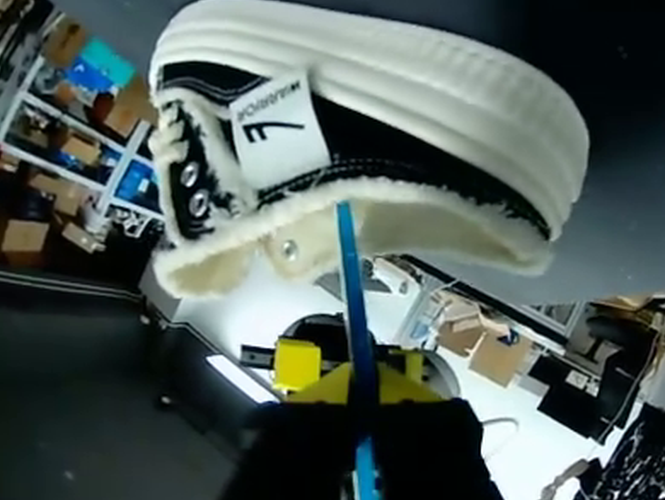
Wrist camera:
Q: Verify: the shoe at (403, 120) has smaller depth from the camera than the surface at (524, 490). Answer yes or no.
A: yes
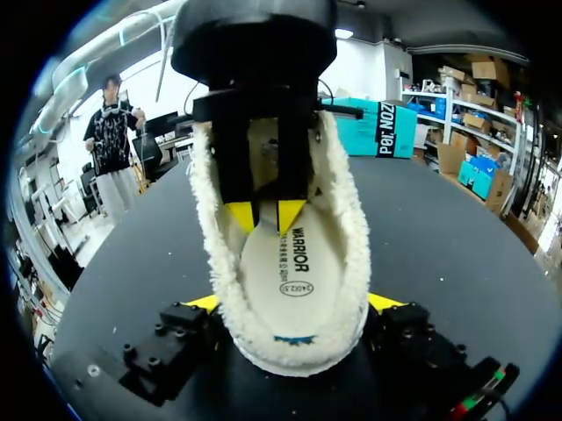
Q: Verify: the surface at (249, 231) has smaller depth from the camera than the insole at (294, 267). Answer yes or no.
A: no
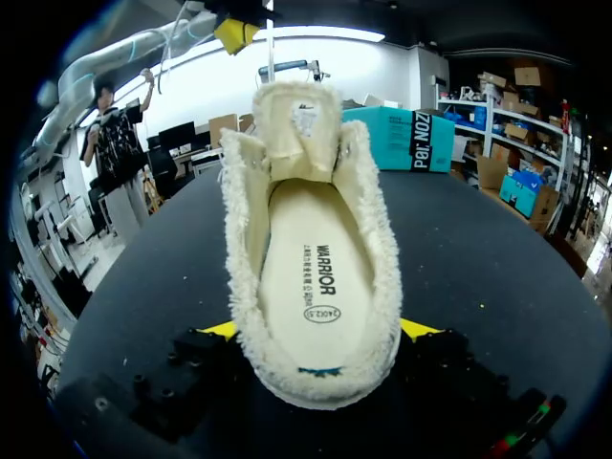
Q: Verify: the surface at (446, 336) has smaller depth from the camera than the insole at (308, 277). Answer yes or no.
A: yes
